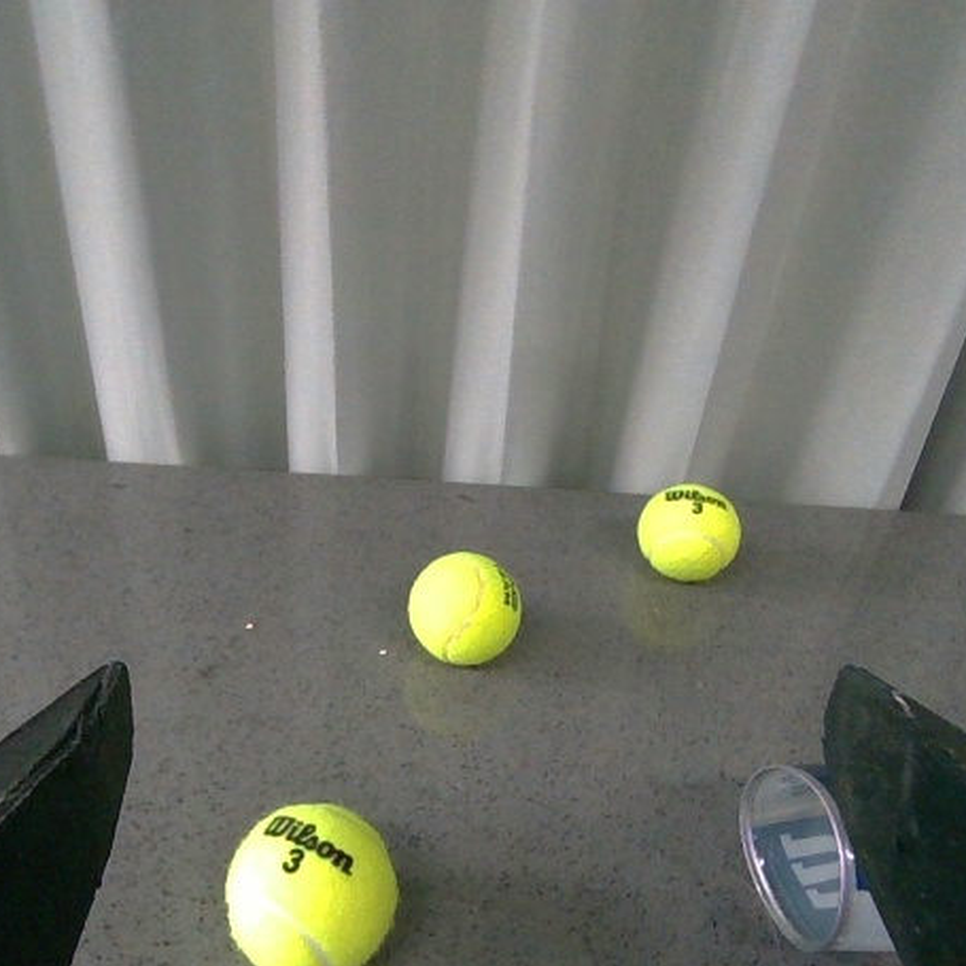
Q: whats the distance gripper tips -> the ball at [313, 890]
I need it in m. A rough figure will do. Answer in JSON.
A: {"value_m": 0.24}
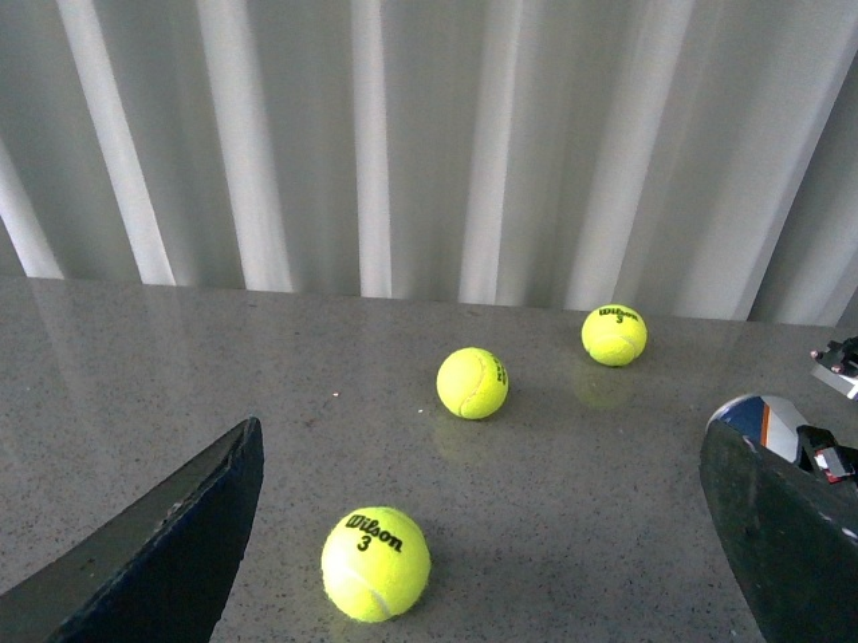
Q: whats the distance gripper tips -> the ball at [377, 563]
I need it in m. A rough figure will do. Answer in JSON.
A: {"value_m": 0.24}
